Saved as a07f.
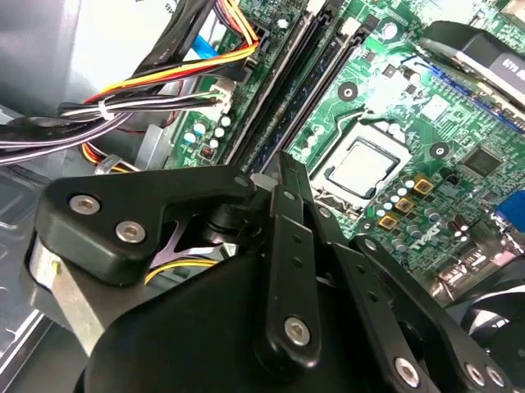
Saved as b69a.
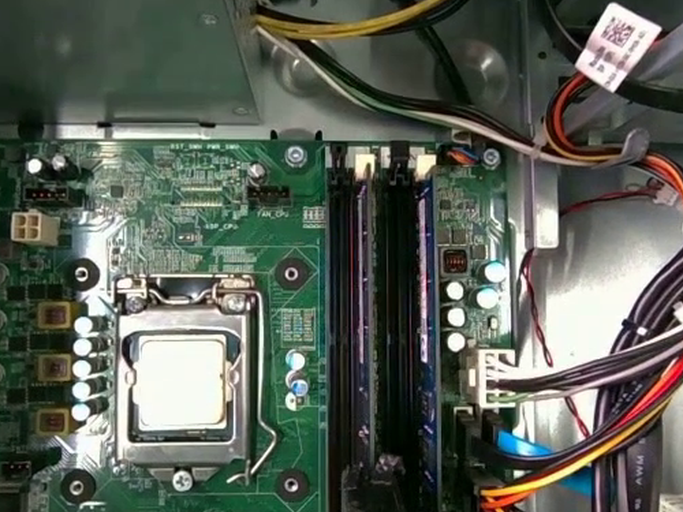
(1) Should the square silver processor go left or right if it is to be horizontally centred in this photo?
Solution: right
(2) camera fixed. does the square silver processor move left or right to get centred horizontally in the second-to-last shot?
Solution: left
